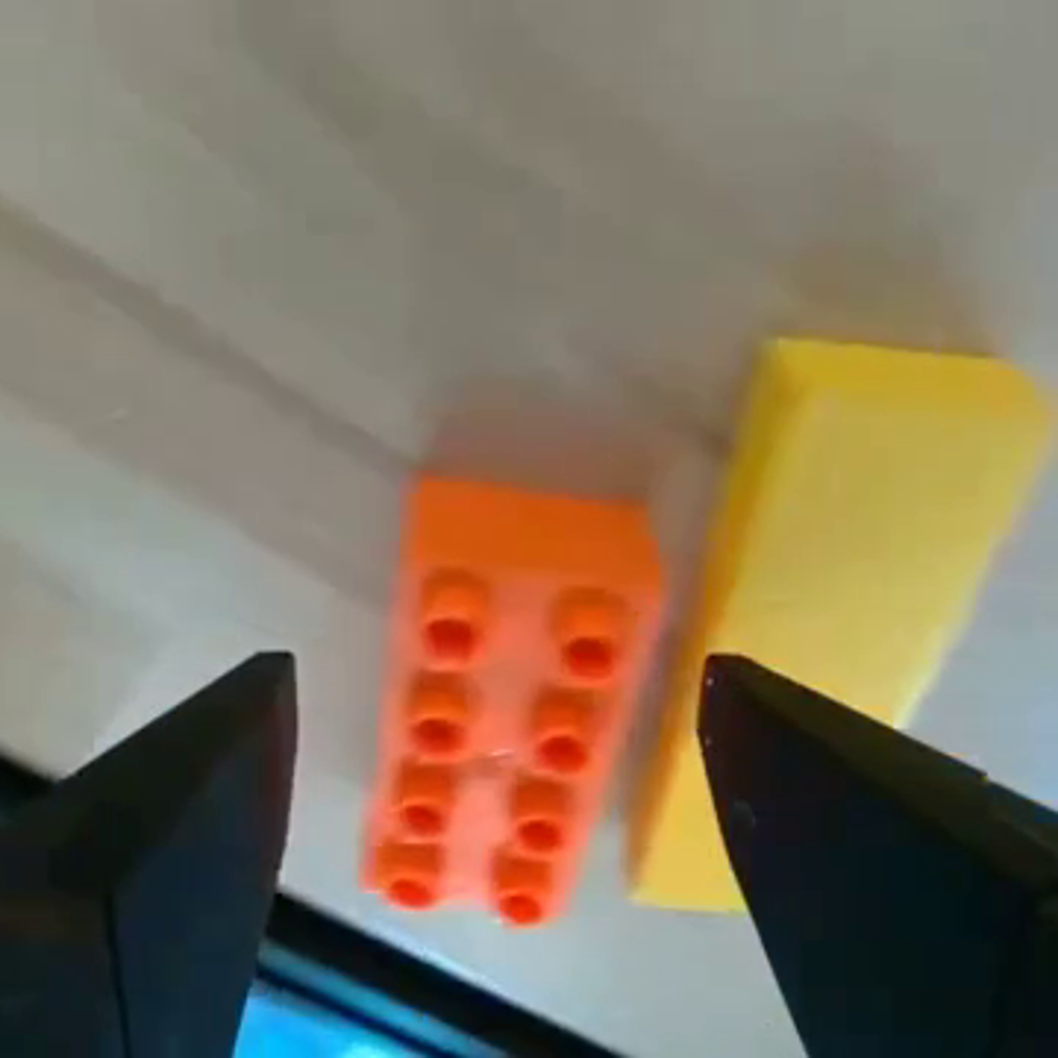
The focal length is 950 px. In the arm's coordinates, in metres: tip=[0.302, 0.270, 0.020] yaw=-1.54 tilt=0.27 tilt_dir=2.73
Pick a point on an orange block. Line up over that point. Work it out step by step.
Orange block: pixel (506, 733)
Spot straight below the gripper: (511, 676)
Offset right in the image ≈ 0.000 m
Offset up in the image ≈ -0.009 m
Image right, in the arm's axes = (cos(yaw), sin(yaw)) = (cos(-1.54), sin(-1.54)) = (0.031, -1.000)
Image up, in the arm's axes = (-sin(yaw), cos(yaw)) = (1.000, 0.031)
Move = offset right * image right + offset up * image up = 0.000 * (0.031, -1.000) + (-0.009) * (1.000, 0.031) = (-0.009, 0.000) m
Goal = tip + move = (0.302, 0.270) + (-0.009, 0.000) = (0.293, 0.270) m
Distance to move = sqrt((-0.009)^2 + 0.000^2) = 0.009 m
Lined up already (within 0.02 m)? 0.009 < 0.02, so yes
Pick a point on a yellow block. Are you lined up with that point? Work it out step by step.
Yellow block: pixel (836, 601)
Spot straight below the gripper: (511, 676)
Offset right in the image ≈ 0.036 m
Offset up in the image ≈ 0.009 m
Image right, in the arm's axes = (cos(yaw), sin(yaw)) = (cos(-1.54), sin(-1.54)) = (0.031, -1.000)
Image up, in the arm's axes = (-sin(yaw), cos(yaw)) = (1.000, 0.031)
Move = offset right * image right + offset up * image up = 0.036 * (0.031, -1.000) + 0.009 * (1.000, 0.031) = (0.010, -0.036) m
Goal = tip + move = (0.302, 0.270) + (0.010, -0.036) = (0.312, 0.234) m
Distance to move = sqrt(0.010^2 + (-0.036)^2) = 0.037 m
Lined up (within 0.02 m)? 0.037 >= 0.02, so no
